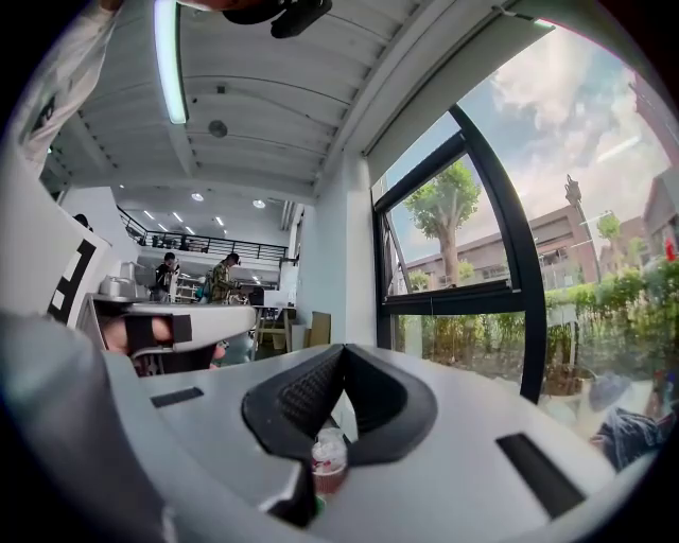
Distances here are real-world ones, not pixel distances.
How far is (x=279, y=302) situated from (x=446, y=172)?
2.394 meters

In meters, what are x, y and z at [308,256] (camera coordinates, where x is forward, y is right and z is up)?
(2.476, -0.585, 0.170)

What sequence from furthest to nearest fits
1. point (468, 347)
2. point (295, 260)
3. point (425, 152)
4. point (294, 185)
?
point (295, 260), point (294, 185), point (425, 152), point (468, 347)

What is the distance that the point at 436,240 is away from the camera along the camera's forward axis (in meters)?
0.836

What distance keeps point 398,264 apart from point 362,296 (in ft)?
1.144

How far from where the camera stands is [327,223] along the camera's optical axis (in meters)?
1.679

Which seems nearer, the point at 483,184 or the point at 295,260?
the point at 483,184

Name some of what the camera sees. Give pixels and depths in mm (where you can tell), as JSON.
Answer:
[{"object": "railed balcony", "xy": [202, 247], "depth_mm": 5194}, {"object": "lit tube lamp", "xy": [166, 64]}]

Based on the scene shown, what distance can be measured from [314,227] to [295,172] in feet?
2.833

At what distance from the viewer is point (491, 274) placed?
0.537 meters

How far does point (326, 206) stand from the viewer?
1814 mm

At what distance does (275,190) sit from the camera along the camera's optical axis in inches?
80.24

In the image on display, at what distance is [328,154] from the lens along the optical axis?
1.662 meters

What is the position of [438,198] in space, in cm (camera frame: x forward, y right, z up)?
(82.0, 54.9, 40.0)

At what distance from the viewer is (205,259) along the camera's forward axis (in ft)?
16.497

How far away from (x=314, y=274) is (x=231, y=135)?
77.85 inches

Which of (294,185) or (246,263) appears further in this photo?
(246,263)

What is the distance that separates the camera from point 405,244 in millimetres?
1072
